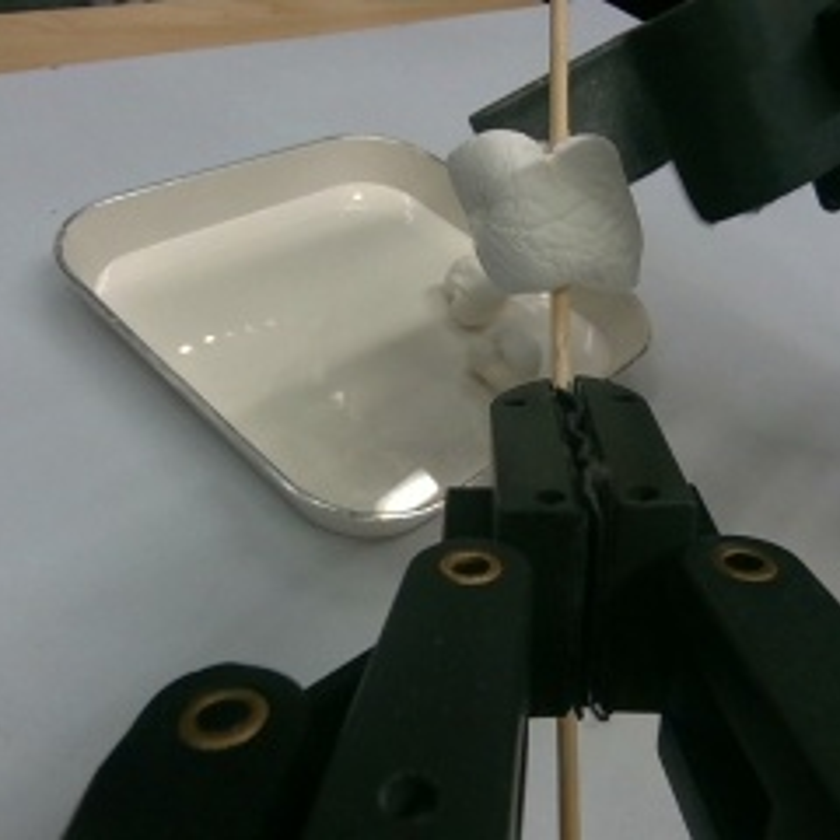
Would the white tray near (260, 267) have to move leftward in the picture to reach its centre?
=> no
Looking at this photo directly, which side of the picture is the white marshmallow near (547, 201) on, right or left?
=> right
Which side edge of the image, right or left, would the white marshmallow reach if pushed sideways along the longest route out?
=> left
